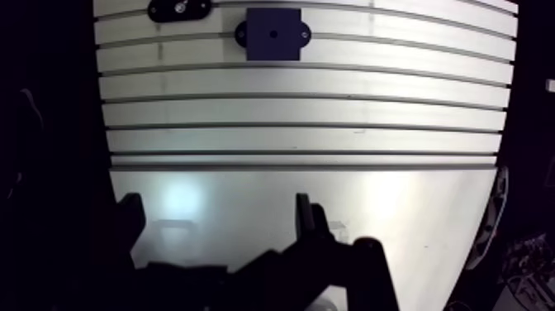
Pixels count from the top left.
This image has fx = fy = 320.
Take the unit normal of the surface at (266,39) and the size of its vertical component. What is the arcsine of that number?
87°
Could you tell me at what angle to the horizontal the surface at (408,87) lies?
0°
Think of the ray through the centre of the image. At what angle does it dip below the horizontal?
69°
